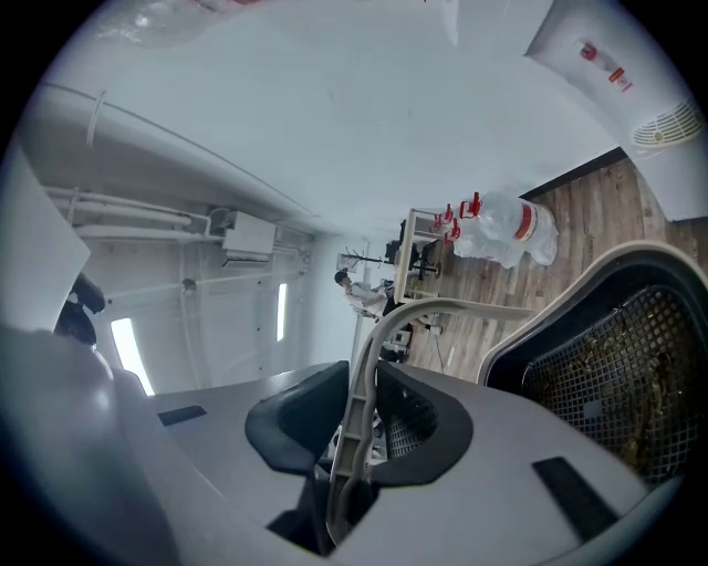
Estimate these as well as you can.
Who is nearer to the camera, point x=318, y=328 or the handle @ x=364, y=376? the handle @ x=364, y=376
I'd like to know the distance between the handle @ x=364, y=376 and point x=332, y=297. approx. 11.0 feet
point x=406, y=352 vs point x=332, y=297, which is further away point x=332, y=297
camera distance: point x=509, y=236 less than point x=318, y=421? no
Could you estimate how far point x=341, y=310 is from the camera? approx. 11.1 feet
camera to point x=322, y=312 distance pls approx. 11.3 feet
